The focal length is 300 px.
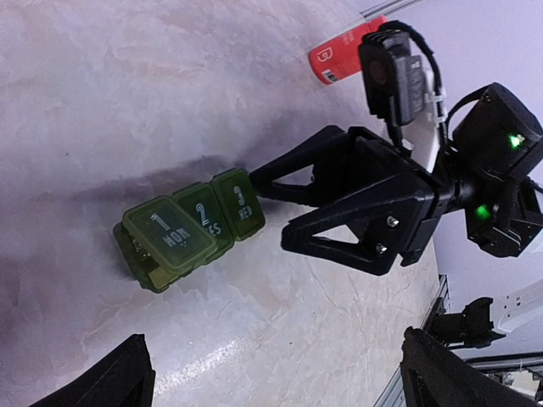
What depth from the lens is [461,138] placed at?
204mm

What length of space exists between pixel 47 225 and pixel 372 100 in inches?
7.58

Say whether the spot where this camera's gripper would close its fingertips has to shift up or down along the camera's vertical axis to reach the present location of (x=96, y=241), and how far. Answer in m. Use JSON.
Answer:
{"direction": "up", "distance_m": 0.032}

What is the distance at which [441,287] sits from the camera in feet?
2.092

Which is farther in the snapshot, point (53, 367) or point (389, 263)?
point (389, 263)

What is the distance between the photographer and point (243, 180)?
18.3cm

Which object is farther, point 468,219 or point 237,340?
point 468,219

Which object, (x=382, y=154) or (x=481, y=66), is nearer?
(x=382, y=154)

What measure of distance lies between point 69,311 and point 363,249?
0.168 m

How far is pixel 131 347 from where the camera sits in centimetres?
8.2

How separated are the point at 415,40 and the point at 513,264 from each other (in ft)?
2.341

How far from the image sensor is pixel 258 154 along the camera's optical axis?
23.6cm

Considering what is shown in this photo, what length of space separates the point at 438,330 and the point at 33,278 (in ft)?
2.032

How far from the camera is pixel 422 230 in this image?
16.8cm

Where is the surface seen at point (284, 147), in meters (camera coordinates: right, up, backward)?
(0.011, 0.051, -0.265)

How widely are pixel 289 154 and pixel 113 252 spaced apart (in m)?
0.127

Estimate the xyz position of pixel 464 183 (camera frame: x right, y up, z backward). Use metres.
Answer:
(0.158, 0.017, -0.212)

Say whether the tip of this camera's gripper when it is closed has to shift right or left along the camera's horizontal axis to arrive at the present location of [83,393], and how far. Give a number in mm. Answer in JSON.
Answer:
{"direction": "left", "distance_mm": 49}

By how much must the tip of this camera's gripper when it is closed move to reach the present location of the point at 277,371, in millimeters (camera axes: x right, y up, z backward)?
(2, -76, -108)

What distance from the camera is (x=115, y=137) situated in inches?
5.93

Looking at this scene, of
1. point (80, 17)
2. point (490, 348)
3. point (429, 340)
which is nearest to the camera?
point (429, 340)

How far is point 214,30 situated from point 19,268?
23.0 cm

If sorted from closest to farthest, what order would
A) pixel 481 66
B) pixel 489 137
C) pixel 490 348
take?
pixel 489 137 < pixel 481 66 < pixel 490 348

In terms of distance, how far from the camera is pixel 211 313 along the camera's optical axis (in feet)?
0.573

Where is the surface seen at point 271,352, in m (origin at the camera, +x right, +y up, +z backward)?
(-0.001, -0.109, -0.202)

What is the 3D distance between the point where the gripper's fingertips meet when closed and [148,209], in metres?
0.083

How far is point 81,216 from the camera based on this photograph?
0.423 feet
